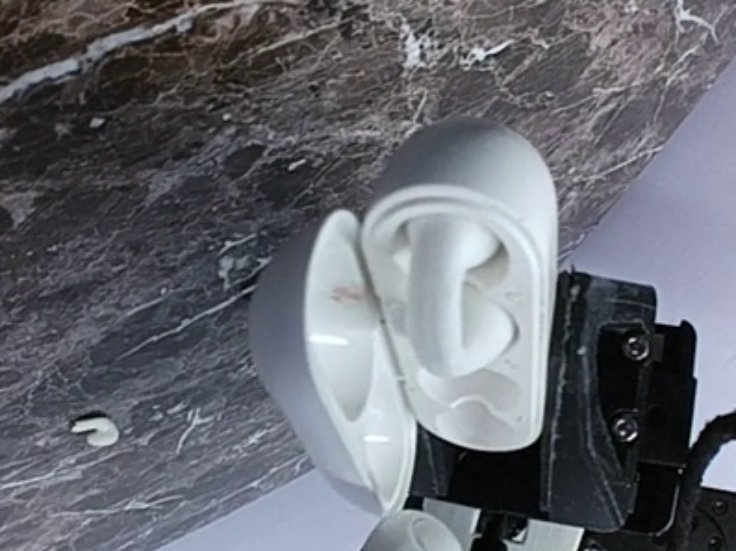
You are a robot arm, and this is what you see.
- Say which is nearer to the lens: the surface at (43,355) or the surface at (347,355). Answer in a sentence.
- Out of the surface at (43,355) and the surface at (347,355), closest to the camera is the surface at (347,355).
- How far is the surface at (510,505) from where the picture was taken? Answer in a sentence.
- Measured from the camera, the surface at (510,505) is 6.0 in away.
- Does the surface at (290,340) appear deeper in the image than the surface at (484,86)?
- nope
- Tell me the distance from the viewpoint to the surface at (69,23). Answer in a sentence.
- Looking through the camera, the surface at (69,23) is about 5.5 in away.
- Work out how far the surface at (484,86) is from the surface at (69,23). Reply in plain English.
- Straight-line distance, the surface at (484,86) to the surface at (69,23): 8.0 in.
- Depth of the surface at (249,28) from the viewer? Answer in a sentence.
- The surface at (249,28) is at a depth of 7.1 in.
